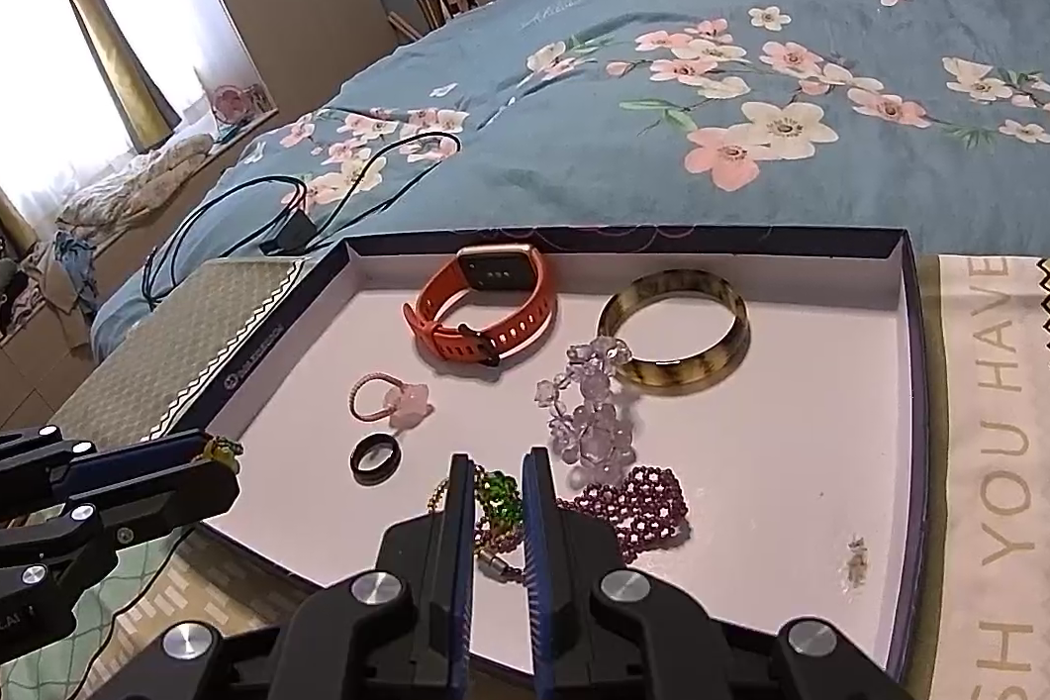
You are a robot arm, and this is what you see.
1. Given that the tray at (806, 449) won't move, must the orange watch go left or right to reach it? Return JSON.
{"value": "right"}
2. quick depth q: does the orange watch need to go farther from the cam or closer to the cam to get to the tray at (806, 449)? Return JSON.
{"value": "closer"}
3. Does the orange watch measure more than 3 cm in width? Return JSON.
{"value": true}
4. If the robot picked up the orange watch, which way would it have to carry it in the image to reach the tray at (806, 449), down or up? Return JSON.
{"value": "down"}
